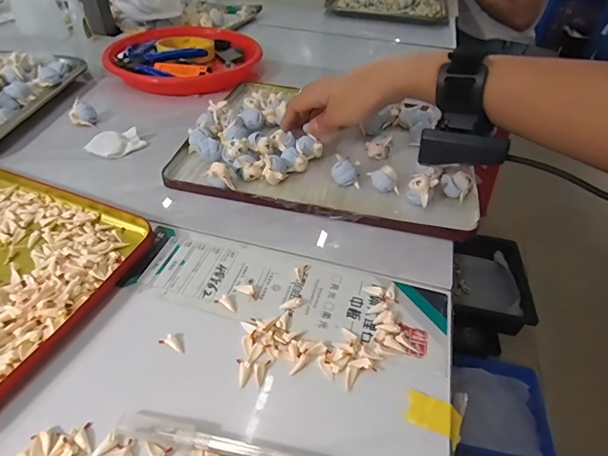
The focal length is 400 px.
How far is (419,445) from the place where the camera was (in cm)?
22.6

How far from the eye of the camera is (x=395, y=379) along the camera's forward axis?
25.5cm

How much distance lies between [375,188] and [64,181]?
0.304 meters

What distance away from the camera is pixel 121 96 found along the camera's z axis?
20.63 inches

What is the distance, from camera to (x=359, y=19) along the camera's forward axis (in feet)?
2.662

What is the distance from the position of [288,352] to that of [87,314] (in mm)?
145

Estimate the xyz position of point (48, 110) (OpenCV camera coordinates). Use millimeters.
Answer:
(-332, -153, 515)

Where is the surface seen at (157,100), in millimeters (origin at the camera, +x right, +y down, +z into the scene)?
(-190, -164, 514)

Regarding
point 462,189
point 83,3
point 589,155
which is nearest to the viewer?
point 589,155

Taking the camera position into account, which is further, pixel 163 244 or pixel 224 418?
pixel 163 244

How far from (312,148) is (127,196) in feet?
0.617

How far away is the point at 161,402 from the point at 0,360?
0.105m

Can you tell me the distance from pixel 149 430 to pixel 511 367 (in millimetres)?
1049

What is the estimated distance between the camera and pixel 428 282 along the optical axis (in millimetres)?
313

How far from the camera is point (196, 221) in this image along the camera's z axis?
0.356m

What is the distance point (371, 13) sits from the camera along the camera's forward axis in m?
0.814

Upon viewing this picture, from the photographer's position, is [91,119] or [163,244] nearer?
[163,244]

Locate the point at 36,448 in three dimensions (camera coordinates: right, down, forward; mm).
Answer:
(-144, 119, 214)

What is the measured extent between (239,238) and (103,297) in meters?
0.113

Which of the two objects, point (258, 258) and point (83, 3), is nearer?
point (258, 258)

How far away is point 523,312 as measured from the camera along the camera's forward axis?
3.308ft

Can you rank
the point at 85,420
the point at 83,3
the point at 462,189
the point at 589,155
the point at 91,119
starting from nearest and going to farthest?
the point at 85,420, the point at 589,155, the point at 462,189, the point at 91,119, the point at 83,3

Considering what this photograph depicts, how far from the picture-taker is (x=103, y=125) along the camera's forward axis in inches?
18.53
